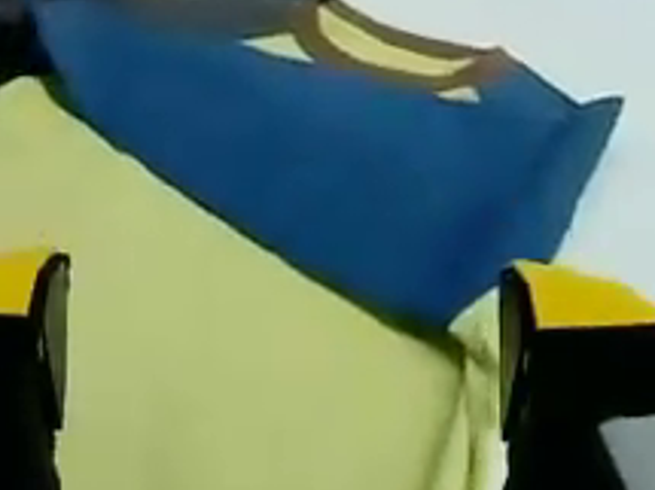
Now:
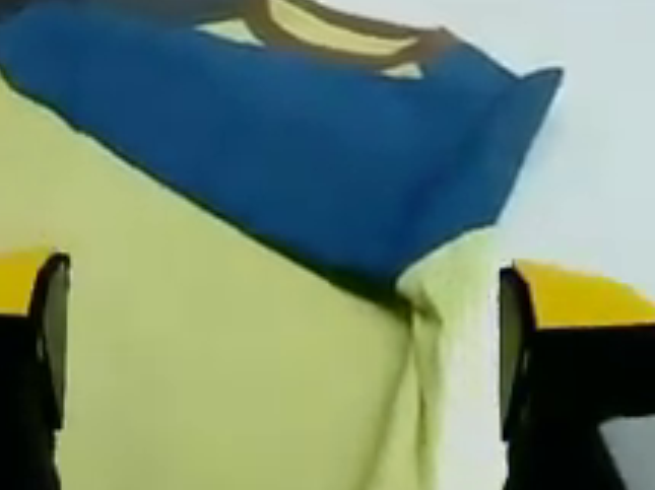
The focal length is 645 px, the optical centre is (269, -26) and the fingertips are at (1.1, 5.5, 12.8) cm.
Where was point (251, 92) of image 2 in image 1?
[300, 113]
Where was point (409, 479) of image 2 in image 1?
out of view
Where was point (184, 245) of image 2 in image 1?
[230, 276]
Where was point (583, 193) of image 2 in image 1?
[641, 229]
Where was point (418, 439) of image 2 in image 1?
[468, 484]
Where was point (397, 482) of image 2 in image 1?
out of view
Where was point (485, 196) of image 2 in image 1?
[541, 231]
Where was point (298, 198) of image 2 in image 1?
[347, 229]
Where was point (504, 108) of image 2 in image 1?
[563, 137]
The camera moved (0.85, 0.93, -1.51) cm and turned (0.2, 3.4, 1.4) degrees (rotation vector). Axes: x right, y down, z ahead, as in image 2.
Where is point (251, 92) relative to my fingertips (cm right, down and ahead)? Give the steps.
In image 1: (300, 113)
Lens distortion: small
Without the rotation = (300, 113) rotated by (-0.2, -3.4, -1.4) degrees = (265, 115)
Disparity in y = 115 - 92 = 23 px
Pixels from centre = 115 - (-26) = 141 px
Depth = (focal length · move down - pixels from centre · move ahead) / disparity = (645 · 0.93 - 141 · (-1.51)) / 23 = (599.85 - (-212.91)) / 23 = 812.76 / 23 = 35.3 cm
Right of the camera = (x - centre x) · depth / focal length = (251 - 269) · 35.3 / 645 = -1.0 cm
Down from the camera = (y - centre y) · depth / focal length = (92 - (-26)) · 35.3 / 645 = 6.5 cm
Offset = (right, down, depth) - fingertips = (-1.0, 6.5, 35.3) - (1.1, 5.5, 12.8) = (-2.1, 1.0, 22.5) cm
Between the fingers? no
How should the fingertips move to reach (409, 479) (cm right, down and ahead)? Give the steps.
In image 1: out of view, so can't triangulate
Depth by eye ≈ 16.0 cm
Right of the camera ≈ 4.6 cm
Down from the camera ≈ 16.7 cm
Offset = (right, down, depth) - fingertips = (4.6, 16.7, 16.0) - (1.1, 5.5, 12.8) = (3.5, 11.2, 3.2) cm
Between the fingers? no
